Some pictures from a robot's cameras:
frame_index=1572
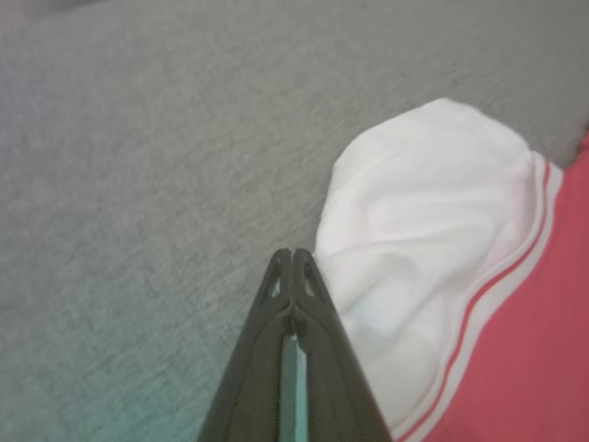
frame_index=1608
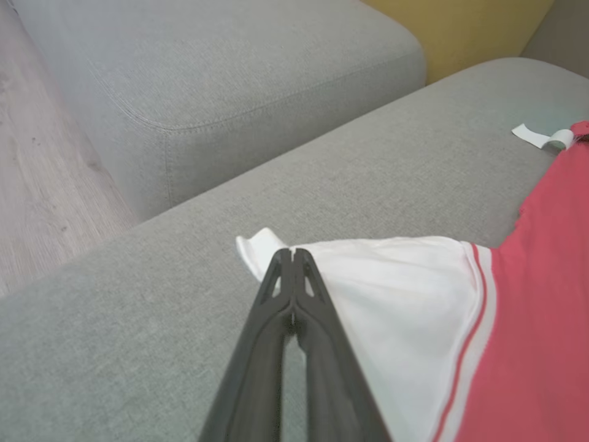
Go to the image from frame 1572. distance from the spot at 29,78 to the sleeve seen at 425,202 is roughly sixteen centimetres
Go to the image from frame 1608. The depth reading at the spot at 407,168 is twenty-six centimetres.
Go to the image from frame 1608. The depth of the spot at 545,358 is fifteen centimetres.
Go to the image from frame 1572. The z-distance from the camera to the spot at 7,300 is nine centimetres.
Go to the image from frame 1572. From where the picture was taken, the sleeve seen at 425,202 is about twelve centimetres away.
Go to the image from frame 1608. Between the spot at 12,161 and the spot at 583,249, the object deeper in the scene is the spot at 12,161.
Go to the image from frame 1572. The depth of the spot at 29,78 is eleven centimetres.
